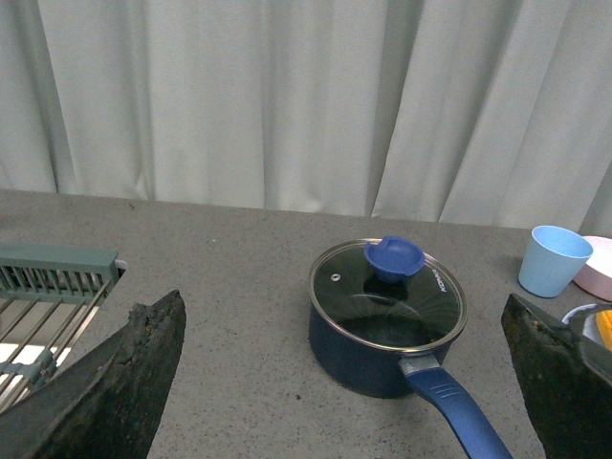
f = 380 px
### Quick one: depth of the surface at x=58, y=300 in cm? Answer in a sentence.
The distance from the camera to the surface at x=58, y=300 is 58.2 cm.

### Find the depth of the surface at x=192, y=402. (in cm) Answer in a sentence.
The distance from the camera to the surface at x=192, y=402 is 38.3 cm.

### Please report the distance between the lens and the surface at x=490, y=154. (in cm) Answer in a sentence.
The range from the camera to the surface at x=490, y=154 is 62.7 cm.

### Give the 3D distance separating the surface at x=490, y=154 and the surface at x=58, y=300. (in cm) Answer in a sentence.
The actual distance between the surface at x=490, y=154 and the surface at x=58, y=300 is close to 72.5 cm.

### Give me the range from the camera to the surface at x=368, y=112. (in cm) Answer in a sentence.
The estimated depth of the surface at x=368, y=112 from the camera is 59.9 cm.

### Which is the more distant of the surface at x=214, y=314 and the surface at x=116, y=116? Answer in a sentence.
From the camera's viewpoint, the farther of the surface at x=214, y=314 and the surface at x=116, y=116 is the surface at x=116, y=116.

